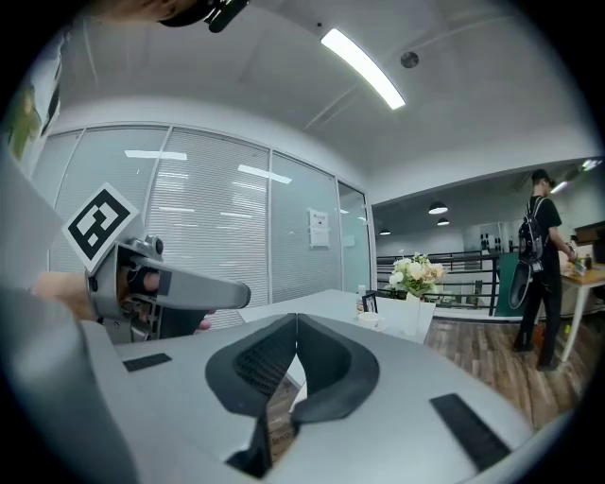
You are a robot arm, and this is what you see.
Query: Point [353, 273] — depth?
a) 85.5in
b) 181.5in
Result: a
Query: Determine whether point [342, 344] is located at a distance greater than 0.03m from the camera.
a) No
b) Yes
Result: b
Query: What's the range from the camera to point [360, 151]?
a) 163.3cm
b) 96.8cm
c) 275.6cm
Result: c
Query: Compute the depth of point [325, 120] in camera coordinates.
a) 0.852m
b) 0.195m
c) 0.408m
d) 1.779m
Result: d
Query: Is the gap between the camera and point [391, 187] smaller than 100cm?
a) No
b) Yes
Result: a
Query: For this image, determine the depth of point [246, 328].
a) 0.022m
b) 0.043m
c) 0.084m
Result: c
